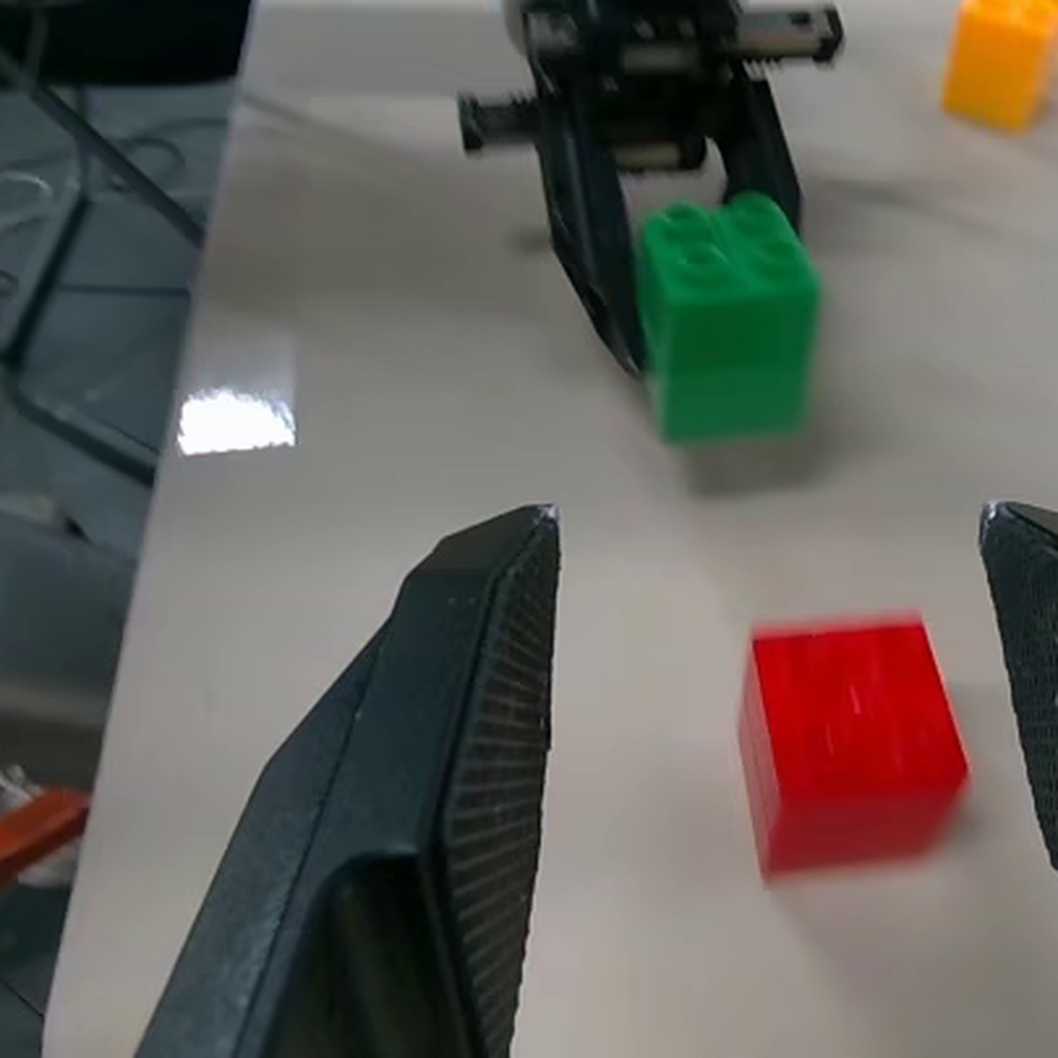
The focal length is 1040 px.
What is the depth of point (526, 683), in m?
0.08
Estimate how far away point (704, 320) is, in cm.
20.1
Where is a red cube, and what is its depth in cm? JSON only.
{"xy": [850, 743], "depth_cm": 15.8}
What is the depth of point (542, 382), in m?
0.25
